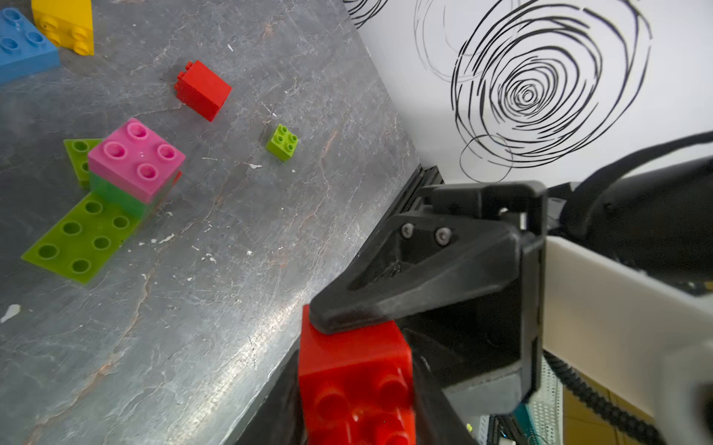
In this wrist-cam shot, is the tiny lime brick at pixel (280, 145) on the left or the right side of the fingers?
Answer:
left
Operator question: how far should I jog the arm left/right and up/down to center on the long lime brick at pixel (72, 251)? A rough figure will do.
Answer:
17 centimetres left, then 0 centimetres up
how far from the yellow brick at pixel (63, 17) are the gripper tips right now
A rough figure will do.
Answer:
32 centimetres
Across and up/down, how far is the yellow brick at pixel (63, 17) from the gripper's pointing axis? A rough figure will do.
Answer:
23 centimetres left, then 13 centimetres up
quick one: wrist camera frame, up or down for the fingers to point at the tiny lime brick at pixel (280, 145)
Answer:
up
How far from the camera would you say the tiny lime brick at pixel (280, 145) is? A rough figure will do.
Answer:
33 centimetres
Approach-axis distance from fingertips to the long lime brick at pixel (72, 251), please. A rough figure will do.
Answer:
7 centimetres
